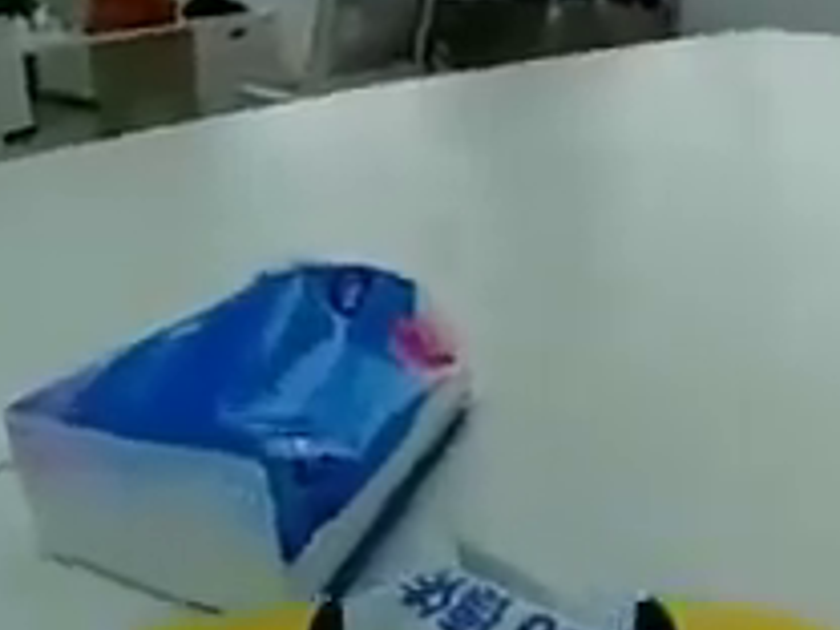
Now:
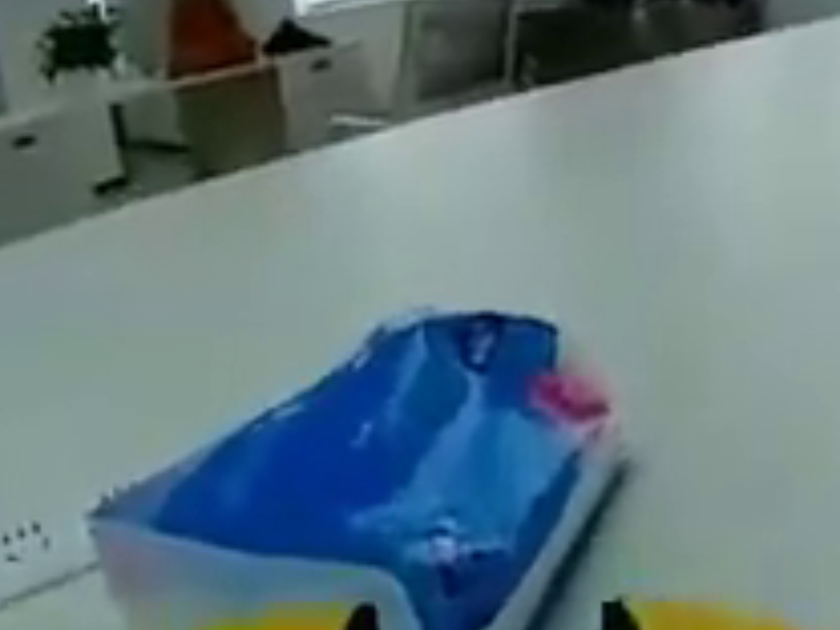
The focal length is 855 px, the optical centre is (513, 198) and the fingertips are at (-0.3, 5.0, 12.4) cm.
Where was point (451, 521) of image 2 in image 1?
[309, 427]
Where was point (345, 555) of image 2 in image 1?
[223, 446]
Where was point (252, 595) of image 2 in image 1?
[143, 477]
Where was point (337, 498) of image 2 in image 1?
[216, 401]
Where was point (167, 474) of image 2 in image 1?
[73, 379]
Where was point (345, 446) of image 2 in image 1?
[227, 362]
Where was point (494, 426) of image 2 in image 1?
[354, 360]
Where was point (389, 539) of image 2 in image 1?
[257, 435]
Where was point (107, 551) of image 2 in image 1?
[19, 448]
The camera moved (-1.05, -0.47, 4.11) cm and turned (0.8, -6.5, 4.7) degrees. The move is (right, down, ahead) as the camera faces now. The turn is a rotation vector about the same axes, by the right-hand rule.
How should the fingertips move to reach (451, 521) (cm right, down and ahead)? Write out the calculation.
Same point in image 1: (309, 427)
Lens distortion: large, but it mostly cancels out here
Without the rotation = (309, 427) rotated by (-0.8, 6.5, -4.7) degrees = (428, 447)
Shift in y = 447 - 521 = -74 px
Pixels from centre = 447 - 198 = 249 px
Depth = (focal length * move down - pixels from centre * move ahead) / shift = (855 * (-0.47) - 249 * 4.11) / (-74) = (-401.85 - 1023.39) / (-74) = -1425.24 / (-74) = 19.3 cm
Right of the camera ≈ -1.5 cm
Down from the camera ≈ 7.6 cm
From the fingertips = (right, down, depth) - fingertips = (-1.5, 7.6, 19.3) - (-0.3, 5.0, 12.4) = (-1.2, 2.6, 6.9) cm
Between the fingers? no
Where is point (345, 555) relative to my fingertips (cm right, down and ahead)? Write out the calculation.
Same point in image 1: (223, 446)
Lens distortion: large, but it mostly cancels out here
Without the rotation = (223, 446) rotated by (-0.8, 6.5, -4.7) degrees = (347, 470)
Shift in y = 470 - 555 = -85 px
Pixels from centre = 470 - 198 = 272 px
Depth = (focal length * move down - pixels from centre * move ahead) / shift = (855 * (-0.47) - 272 * 4.11) / (-85) = (-401.85 - 1117.92) / (-85) = -1519.77 / (-85) = 17.9 cm
Right of the camera ≈ -3.8 cm
Down from the camera ≈ 8.1 cm
From the fingertips = (right, down, depth) - fingertips = (-3.8, 8.1, 17.9) - (-0.3, 5.0, 12.4) = (-3.5, 3.1, 5.5) cm
Between the fingers? no
